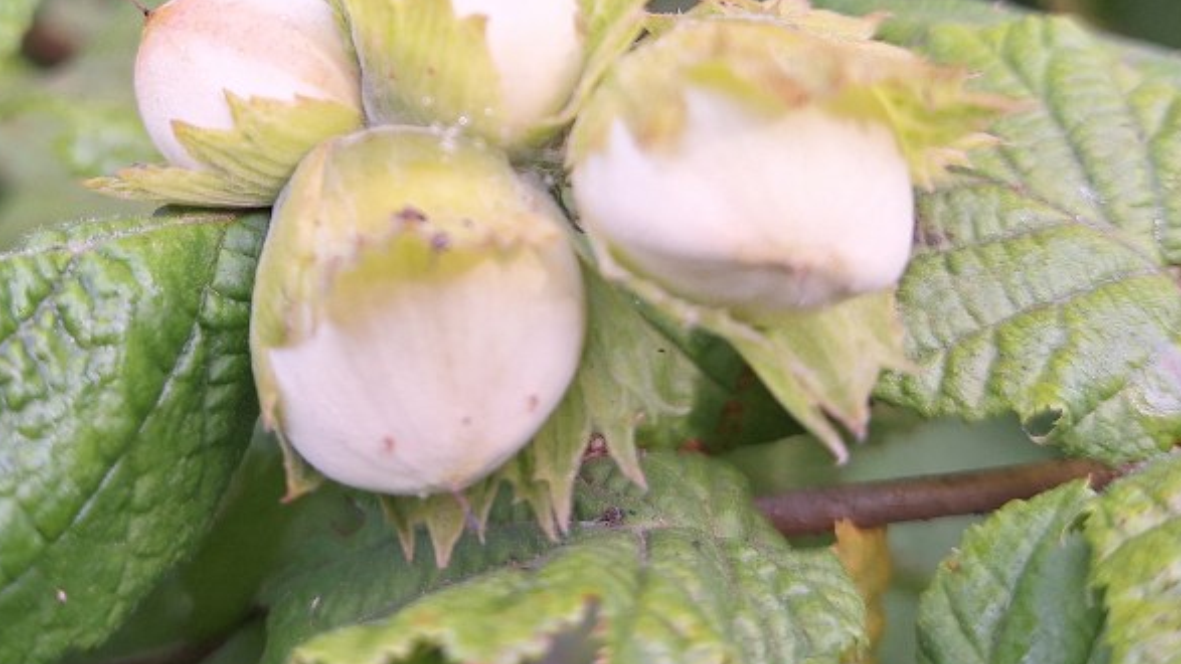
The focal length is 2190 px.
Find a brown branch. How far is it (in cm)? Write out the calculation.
Location: (922, 495)
Edges: (765, 516), (1119, 471)
Size in the image = √((1119 − 765)² + (516 − 471)²) = 357 px
Physical size ≈ 2.3 cm
Depth = focal length × physical size / size in the image = 2190 × 2.3 / 357 = 14.1 cm
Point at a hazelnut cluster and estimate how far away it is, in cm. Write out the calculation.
Location: (487, 149)
Edges: (119, 192), (964, 131)
Size in the image = √((964 − 119)² + (192 − 131)²) = 847 px
Physical size ≈ 4.5 cm
Depth = focal length × physical size / size in the image = 2190 × 4.5 / 847 = 11.6 cm
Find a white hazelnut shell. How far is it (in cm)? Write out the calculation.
Location: (753, 204)
Edges: (572, 188), (910, 216)
Size in the image = √((910 − 572)² + (216 − 188)²) = 339 px
Physical size ≈ 1.7 cm
Depth = focal length × physical size / size in the image = 2190 × 1.7 / 339 = 11.0 cm
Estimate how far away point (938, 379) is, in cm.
13.4
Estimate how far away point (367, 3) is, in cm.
12.2
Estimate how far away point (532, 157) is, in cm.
12.5
